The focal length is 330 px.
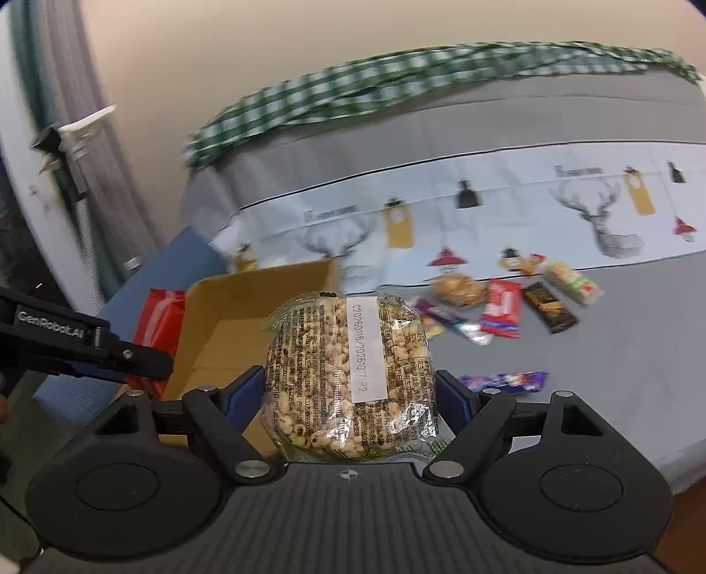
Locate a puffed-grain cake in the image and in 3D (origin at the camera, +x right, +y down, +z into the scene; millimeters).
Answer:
[344, 370], at (-2, 27, 118)

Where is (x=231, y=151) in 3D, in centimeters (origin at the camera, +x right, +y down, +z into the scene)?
(-29.6, -35.6, 72.6)

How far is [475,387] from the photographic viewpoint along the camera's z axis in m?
0.37

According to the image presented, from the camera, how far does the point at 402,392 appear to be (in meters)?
0.11

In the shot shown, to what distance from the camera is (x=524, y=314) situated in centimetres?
47.2

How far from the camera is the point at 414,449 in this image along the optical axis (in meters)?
0.11

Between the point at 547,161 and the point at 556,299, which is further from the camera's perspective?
the point at 547,161

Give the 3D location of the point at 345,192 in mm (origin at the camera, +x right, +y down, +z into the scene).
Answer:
(-13, -236, 735)

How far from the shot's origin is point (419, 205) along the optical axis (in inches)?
27.30

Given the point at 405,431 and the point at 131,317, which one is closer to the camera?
the point at 405,431

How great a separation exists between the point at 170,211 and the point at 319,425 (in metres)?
1.20

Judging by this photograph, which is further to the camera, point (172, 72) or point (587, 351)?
point (172, 72)

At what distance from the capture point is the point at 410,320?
13.6cm

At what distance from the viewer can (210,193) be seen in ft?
2.44

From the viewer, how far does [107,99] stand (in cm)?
79.1

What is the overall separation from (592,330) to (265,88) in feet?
2.92

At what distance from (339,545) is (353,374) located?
3.12 inches

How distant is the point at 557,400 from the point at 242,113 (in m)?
0.84
